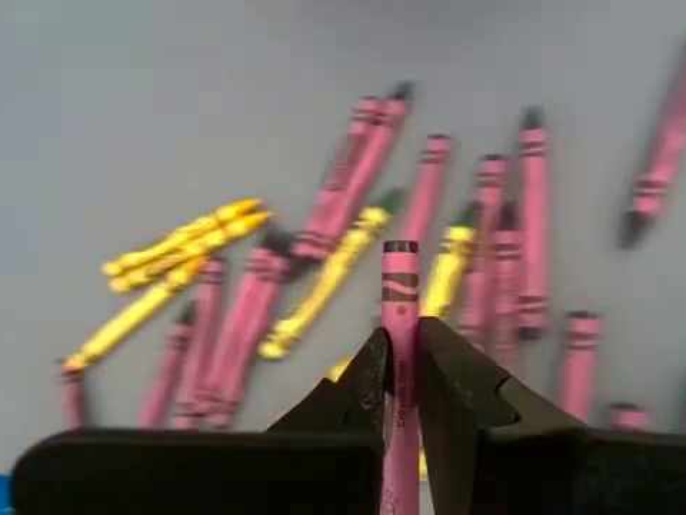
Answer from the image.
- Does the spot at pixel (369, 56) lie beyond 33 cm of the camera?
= No
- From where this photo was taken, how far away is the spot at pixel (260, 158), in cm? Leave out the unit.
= 23.2
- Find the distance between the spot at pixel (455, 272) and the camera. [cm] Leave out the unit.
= 17.8
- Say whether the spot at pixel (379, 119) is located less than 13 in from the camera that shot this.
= Yes
